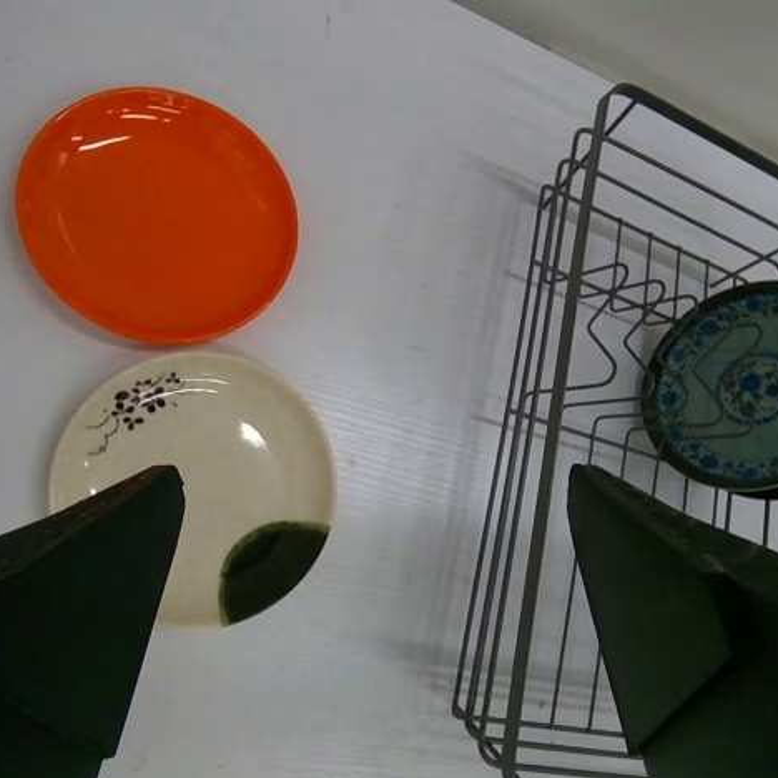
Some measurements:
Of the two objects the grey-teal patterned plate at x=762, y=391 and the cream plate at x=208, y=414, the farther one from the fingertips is the grey-teal patterned plate.
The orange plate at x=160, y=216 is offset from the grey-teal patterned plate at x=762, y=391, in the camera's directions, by 38.7 centimeters to the left, 9.9 centimeters up and 6.7 centimeters back.
